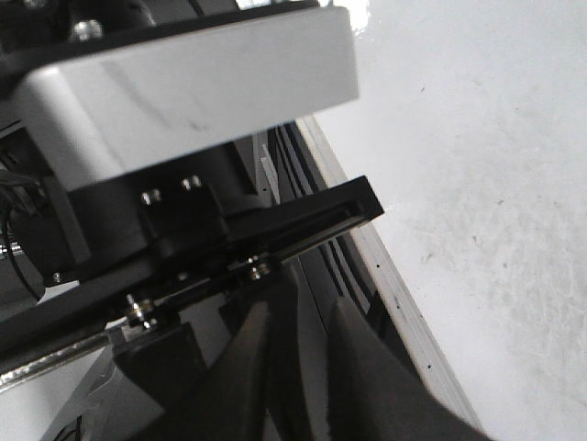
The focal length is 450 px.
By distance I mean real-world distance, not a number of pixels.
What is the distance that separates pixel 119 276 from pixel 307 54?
8.1 cm

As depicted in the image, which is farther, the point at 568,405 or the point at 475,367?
the point at 475,367

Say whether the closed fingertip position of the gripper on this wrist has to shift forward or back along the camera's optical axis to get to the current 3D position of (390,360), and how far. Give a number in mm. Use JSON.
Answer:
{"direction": "back", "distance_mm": 31}

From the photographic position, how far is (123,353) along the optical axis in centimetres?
12.6

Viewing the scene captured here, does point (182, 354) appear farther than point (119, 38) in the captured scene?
Yes

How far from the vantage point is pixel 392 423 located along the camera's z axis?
0.218ft

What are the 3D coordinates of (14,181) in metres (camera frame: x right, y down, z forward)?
(-0.218, -0.023, 0.350)

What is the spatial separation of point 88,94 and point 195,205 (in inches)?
2.04

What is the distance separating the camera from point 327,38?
0.096 metres

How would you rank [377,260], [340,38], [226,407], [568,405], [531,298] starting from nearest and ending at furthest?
[226,407]
[340,38]
[568,405]
[531,298]
[377,260]

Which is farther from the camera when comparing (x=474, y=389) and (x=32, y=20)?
(x=474, y=389)

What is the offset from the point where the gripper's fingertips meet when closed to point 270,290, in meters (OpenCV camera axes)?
(-0.009, -0.006, 0.027)

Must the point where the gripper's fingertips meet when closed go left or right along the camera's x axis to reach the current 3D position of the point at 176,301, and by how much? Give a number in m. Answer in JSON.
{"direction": "left", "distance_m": 0.037}

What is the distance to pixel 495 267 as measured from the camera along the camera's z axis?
0.894 feet

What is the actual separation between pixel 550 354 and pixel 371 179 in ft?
0.581

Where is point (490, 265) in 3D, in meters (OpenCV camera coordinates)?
(0.118, 0.033, 0.275)

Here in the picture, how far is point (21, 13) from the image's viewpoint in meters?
0.140

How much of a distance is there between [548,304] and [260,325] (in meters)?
0.210

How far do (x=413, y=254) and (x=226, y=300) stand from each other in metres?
0.192

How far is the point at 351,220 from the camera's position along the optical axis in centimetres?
17.6

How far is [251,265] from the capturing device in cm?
14.4

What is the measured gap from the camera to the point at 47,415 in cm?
39.5

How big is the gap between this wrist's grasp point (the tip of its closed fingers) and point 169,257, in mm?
40

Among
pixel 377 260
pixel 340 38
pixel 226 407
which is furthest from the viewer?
pixel 377 260

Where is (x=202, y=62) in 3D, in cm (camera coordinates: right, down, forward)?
(-1.7, -2.7, 8.2)

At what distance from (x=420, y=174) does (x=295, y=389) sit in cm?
22.4

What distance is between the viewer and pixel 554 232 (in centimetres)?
25.4
